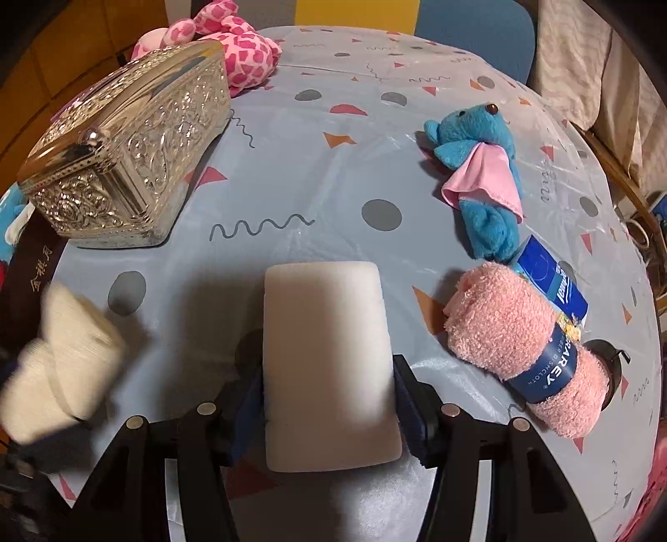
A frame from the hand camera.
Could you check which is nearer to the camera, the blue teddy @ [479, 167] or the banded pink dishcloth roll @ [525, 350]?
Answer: The banded pink dishcloth roll
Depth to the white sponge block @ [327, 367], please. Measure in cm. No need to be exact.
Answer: 10 cm
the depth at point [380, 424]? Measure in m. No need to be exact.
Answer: 0.09 m
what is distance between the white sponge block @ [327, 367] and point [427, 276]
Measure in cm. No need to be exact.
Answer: 8 cm
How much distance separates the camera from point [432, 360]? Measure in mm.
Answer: 119 mm
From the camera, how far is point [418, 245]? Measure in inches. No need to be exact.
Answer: 6 in
